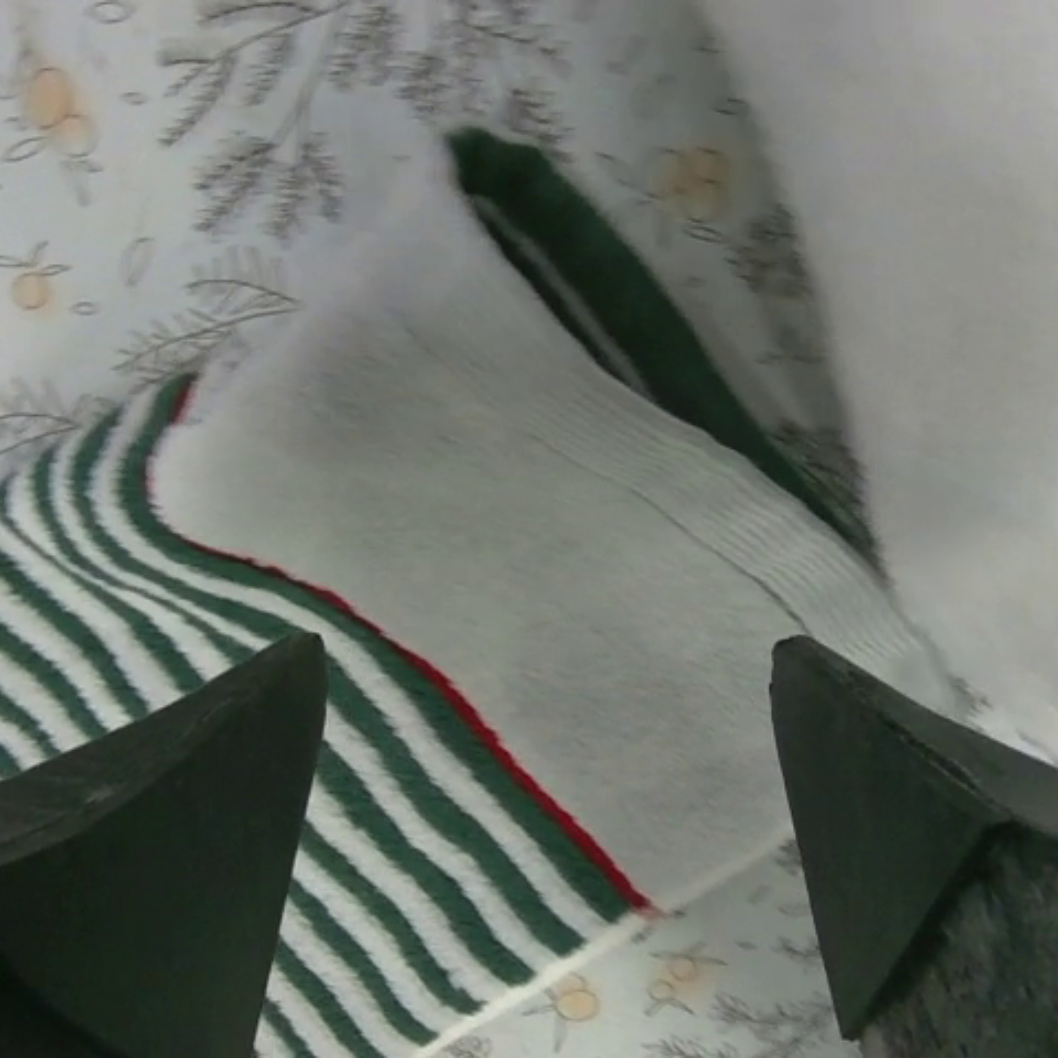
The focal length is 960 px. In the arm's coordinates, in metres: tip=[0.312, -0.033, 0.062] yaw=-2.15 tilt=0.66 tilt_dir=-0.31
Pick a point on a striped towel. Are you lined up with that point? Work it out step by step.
Striped towel: at (422, 497)
Going straight down, the gripper lands at: (600, 562)
Error right in the image ≈ -0.035 m
Error up in the image ≈ 0.014 m
Image right, in the arm's axes = (cos(yaw), sin(yaw)) = (cos(-2.15), sin(-2.15)) = (-0.547, -0.837)
Image up, in the arm's axes = (-sin(yaw), cos(yaw)) = (0.837, -0.547)
Move = error right × image right + error up × image up = -0.035 × (-0.547, -0.837) + 0.014 × (0.837, -0.547) = (0.031, 0.022) m
New position = tip + move = (0.312, -0.033) + (0.031, 0.022) = (0.343, -0.011) m
Length of the move = √(0.031² + 0.022²) = 0.038 m
Lined up (within 0.02 m)? 0.038 ≥ 0.02, so no
